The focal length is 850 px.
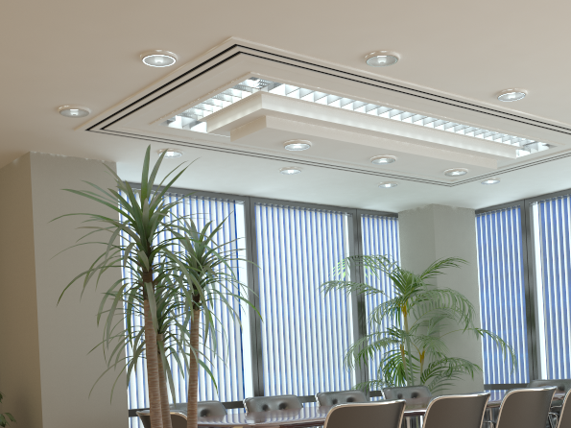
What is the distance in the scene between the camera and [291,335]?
31.9ft

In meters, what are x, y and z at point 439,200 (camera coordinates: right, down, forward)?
(1.85, -0.16, 10.29)

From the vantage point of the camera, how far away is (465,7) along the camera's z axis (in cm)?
491

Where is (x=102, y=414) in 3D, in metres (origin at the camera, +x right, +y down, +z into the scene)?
(-1.62, 1.75, 7.35)

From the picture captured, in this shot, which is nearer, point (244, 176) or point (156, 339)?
point (156, 339)

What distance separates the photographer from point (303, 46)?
5.39m

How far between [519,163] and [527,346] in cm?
287

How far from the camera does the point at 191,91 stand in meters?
6.12

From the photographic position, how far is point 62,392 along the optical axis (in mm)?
7177

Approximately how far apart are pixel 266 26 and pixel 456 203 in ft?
19.7

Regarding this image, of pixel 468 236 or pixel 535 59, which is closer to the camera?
pixel 535 59

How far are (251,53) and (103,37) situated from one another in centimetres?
88

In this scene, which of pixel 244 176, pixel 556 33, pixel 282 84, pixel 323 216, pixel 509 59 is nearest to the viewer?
pixel 556 33

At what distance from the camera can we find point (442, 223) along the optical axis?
1055cm

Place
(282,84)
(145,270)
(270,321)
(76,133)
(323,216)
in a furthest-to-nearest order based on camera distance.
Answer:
(323,216), (270,321), (76,133), (282,84), (145,270)

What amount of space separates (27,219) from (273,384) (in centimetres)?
345

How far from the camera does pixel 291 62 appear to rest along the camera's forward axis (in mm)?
5606

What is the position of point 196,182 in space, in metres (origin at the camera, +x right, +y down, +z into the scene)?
(-0.90, -0.30, 8.85)

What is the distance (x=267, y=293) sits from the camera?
9644mm

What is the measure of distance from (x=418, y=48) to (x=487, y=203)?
5.52m

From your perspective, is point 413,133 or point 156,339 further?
point 413,133

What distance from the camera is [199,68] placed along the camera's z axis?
18.5 feet

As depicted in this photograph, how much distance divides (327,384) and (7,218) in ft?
13.7
